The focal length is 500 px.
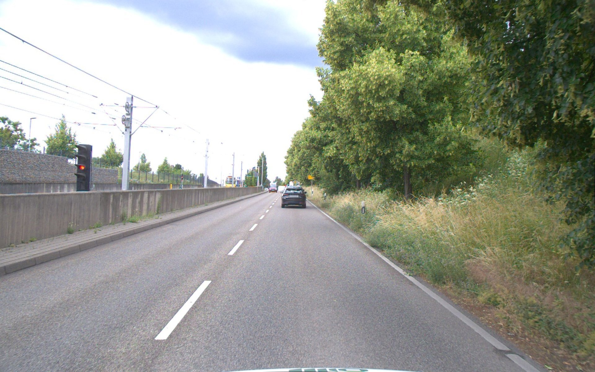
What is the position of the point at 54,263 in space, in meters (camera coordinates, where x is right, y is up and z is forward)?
(-4.88, -1.51, 9.84)

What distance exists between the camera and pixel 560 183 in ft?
18.0

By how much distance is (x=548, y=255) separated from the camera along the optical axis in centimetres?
802

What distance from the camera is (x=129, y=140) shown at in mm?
31797

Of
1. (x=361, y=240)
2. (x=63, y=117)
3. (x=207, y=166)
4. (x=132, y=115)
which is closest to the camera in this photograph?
(x=361, y=240)

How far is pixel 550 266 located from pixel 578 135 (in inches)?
83.1

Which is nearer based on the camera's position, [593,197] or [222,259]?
[593,197]

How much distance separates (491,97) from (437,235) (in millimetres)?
4946

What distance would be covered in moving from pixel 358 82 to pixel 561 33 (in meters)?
11.5

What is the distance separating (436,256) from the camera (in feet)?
29.4

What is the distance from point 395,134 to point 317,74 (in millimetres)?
17701

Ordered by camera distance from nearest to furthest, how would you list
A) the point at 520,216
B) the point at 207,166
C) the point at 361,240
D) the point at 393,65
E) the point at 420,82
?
1. the point at 520,216
2. the point at 361,240
3. the point at 393,65
4. the point at 420,82
5. the point at 207,166

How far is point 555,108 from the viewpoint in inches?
188

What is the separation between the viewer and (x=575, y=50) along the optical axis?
485cm

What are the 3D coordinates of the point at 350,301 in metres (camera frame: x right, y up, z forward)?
(0.65, -1.53, 6.79)

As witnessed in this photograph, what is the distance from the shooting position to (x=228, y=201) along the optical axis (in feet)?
139

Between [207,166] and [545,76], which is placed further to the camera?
[207,166]

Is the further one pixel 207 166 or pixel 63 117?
pixel 207 166

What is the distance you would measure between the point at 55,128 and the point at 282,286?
50.6 meters

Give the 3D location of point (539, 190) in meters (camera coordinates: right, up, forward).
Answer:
(3.29, -0.10, 6.94)

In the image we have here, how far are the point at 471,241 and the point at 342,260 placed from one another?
2.77 meters

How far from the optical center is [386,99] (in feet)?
51.3

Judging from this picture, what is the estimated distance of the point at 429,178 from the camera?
21002mm
